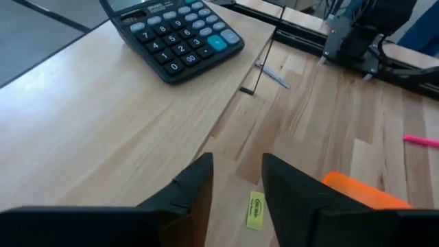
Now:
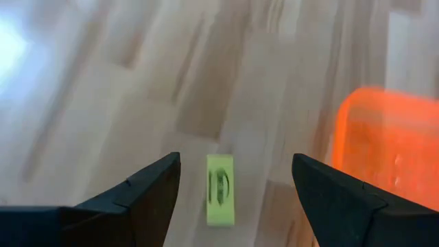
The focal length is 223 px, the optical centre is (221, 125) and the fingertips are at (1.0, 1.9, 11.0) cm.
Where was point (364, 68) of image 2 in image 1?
[338, 164]
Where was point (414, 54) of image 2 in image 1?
[367, 163]
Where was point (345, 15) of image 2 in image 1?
[330, 135]
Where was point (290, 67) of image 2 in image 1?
[298, 155]
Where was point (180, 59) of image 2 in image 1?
[241, 139]
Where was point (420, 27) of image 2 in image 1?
[371, 151]
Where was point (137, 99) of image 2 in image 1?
[216, 155]
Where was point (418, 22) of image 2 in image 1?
[369, 147]
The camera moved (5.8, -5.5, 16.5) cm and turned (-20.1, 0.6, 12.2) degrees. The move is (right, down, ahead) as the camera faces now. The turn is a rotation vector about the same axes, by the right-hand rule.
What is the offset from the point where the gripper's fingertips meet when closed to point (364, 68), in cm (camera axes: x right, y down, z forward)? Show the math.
In image 1: (338, 164)
Lens distortion: small
Corrected for the turn = (338, 164) rotated by (20.1, -0.6, -12.2) degrees = (335, 60)
Disparity in x = 335 - 364 = -29 px
Pixels from centre = 335 - 221 = 114 px
Depth = (focal length * move right - pixels from centre * move ahead) / disparity = (223 * 5.8 - 114 * 16.5) / (-29) = (1293.4 - 1881) / (-29) = -587.6 / (-29) = 20.3 cm
Right of the camera ~ 13.2 cm
Down from the camera ~ -5.2 cm
Offset = (right, down, depth) - fingertips = (13.2, -5.2, 20.3) - (1.0, 1.9, 11.0) = (12.2, -7.1, 9.3) cm
Would closing now pinch that exact spot? no
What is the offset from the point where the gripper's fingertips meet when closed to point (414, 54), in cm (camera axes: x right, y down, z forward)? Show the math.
In image 1: (367, 163)
Lens distortion: small
Corrected for the turn = (367, 163) rotated by (20.1, -0.6, -12.2) degrees = (364, 52)
Disparity in x = 364 - 414 = -50 px
Pixels from centre = 364 - 221 = 143 px
Depth = (focal length * move right - pixels from centre * move ahead) / disparity = (223 * 5.8 - 143 * 16.5) / (-50) = (1293.4 - 2359.5) / (-50) = -1066.1 / (-50) = 21.3 cm
Right of the camera ~ 18.7 cm
Down from the camera ~ -6.9 cm
Offset = (right, down, depth) - fingertips = (18.7, -6.9, 21.3) - (1.0, 1.9, 11.0) = (17.7, -8.8, 10.3) cm
Would closing now pinch that exact spot? no
